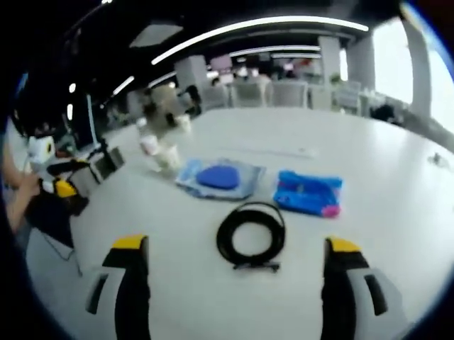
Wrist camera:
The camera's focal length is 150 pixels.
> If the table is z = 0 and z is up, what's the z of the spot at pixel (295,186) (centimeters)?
2.1 cm
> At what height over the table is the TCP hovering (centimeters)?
9.5 cm
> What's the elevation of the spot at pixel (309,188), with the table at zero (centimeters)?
2.1 cm
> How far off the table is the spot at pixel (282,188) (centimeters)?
1.9 cm
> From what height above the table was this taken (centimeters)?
21.5 cm
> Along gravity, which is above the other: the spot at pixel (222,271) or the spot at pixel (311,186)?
The spot at pixel (311,186)
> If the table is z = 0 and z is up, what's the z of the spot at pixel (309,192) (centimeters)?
1.6 cm
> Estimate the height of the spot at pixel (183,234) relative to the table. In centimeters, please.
0.0 cm
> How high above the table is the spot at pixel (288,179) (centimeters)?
3.5 cm
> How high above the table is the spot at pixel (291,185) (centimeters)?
2.5 cm
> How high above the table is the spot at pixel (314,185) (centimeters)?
2.7 cm
